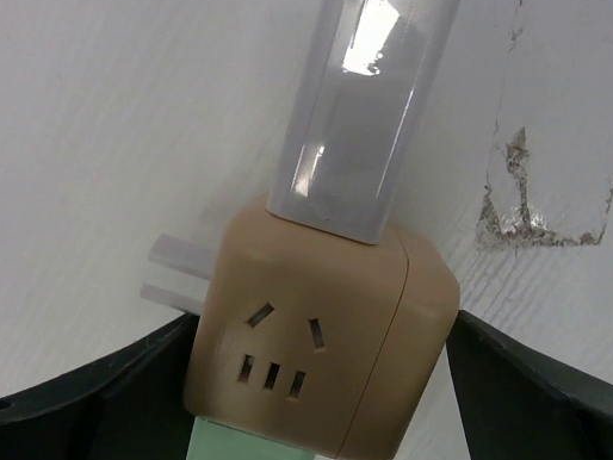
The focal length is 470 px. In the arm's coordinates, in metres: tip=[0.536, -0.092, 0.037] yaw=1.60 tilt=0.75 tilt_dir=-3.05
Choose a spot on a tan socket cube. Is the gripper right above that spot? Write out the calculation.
Tan socket cube: at (323, 330)
Going straight down, the gripper lands at: (327, 322)
Gap right in the picture ≈ 0.002 m
Gap up in the picture ≈ 0.008 m
Picture right, in the arm's axes = (cos(yaw), sin(yaw)) = (cos(1.60), sin(1.60)) = (-0.029, 1.000)
Picture up, in the arm's axes = (-sin(yaw), cos(yaw)) = (-1.000, -0.029)
Move = gap right × picture right + gap up × picture up = 0.002 × (-0.029, 1.000) + 0.008 × (-1.000, -0.029) = (-0.008, 0.002) m
New position = tip + move = (0.536, -0.092) + (-0.008, 0.002) = (0.528, -0.090) m
Length of the move = √((-0.008)² + 0.002²) = 0.008 m
Lined up (within 0.02 m)? 0.008 < 0.02, so yes
